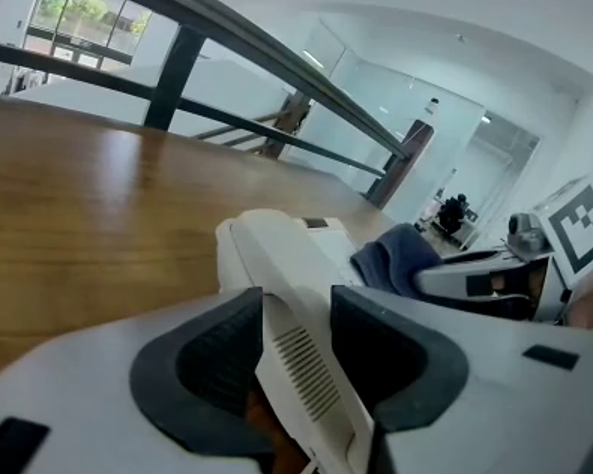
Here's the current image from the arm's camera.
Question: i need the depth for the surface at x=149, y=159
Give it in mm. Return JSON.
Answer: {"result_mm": 310}

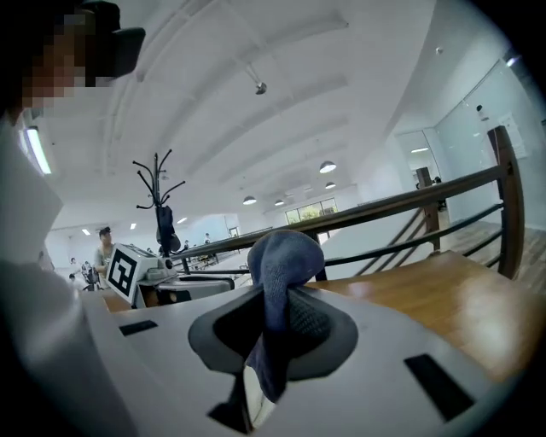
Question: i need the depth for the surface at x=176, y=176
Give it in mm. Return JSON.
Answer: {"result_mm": 4199}

